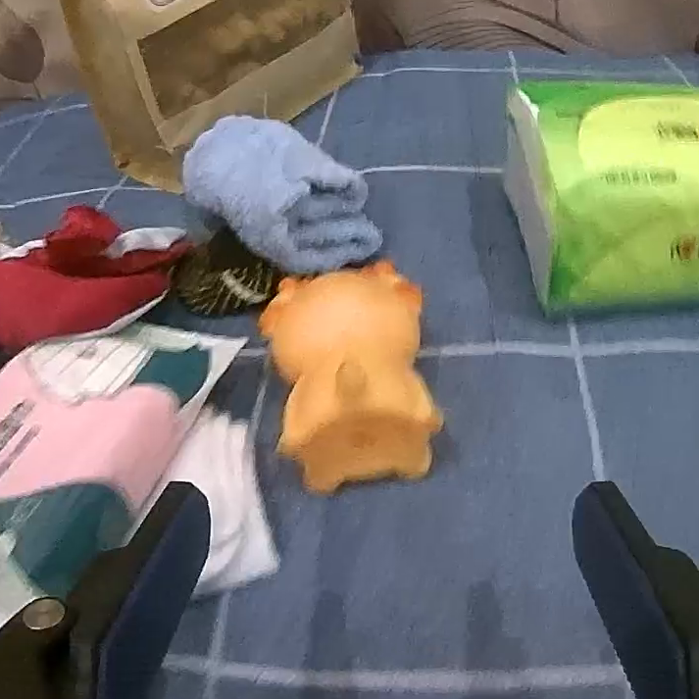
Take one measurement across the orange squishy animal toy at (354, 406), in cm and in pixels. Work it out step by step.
Physical size: about 7.1 cm
Edges: (333, 273), (367, 480)
Size in pixels = sqrt((367 - 333)^2 + (480 - 273)^2) = 210 px
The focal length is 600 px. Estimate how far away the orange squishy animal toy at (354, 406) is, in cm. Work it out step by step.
Distance = focal length * physical size / size in pixels = 600 * 7.1 / 210 = 20.3 cm
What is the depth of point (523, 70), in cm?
39.1
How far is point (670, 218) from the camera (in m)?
0.205
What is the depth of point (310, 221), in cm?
24.1
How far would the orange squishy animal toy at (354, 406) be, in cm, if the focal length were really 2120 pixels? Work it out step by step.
Distance = focal length * physical size / size in pixels = 2120 * 7.1 / 210 = 71.7 cm
